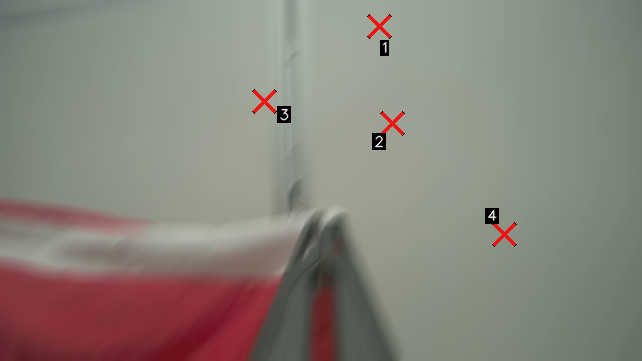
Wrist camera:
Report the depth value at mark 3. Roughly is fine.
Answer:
approx. 50 cm
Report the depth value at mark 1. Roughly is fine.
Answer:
approx. 48 cm
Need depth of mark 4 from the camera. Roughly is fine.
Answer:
approx. 45 cm
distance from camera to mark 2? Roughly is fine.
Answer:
approx. 48 cm
